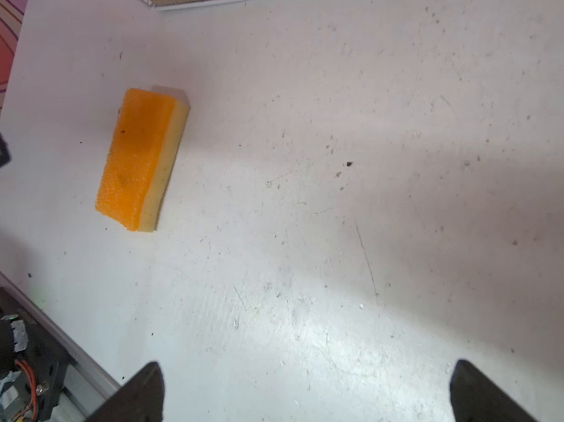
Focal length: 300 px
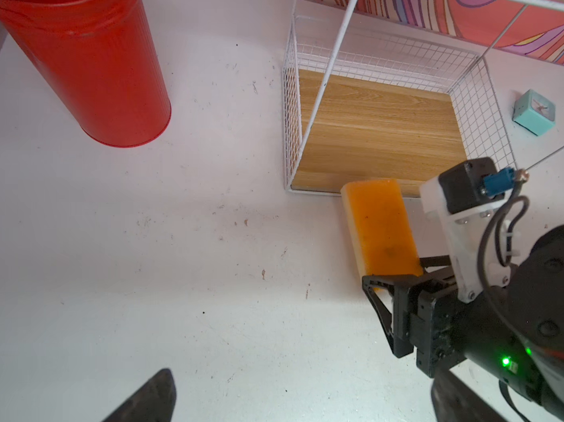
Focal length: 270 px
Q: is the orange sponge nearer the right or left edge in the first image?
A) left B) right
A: A
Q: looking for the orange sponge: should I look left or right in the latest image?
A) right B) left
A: A
